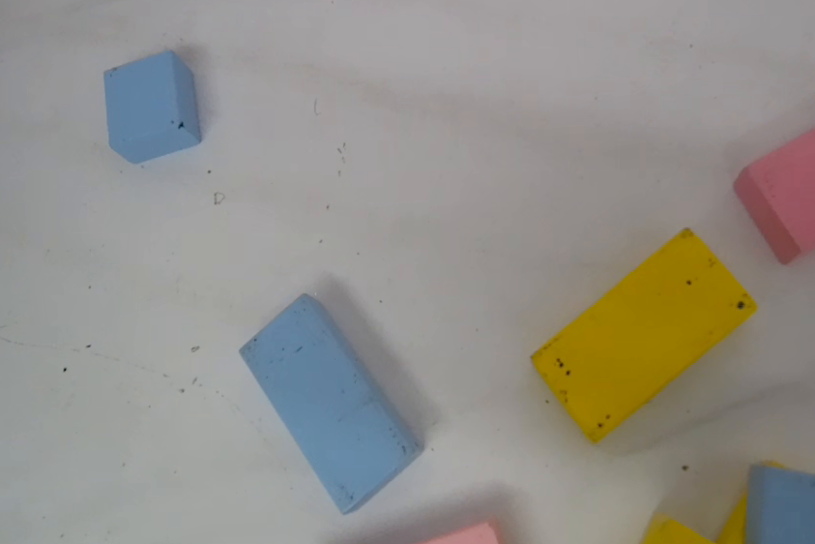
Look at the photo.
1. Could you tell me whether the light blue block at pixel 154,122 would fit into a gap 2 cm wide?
No.
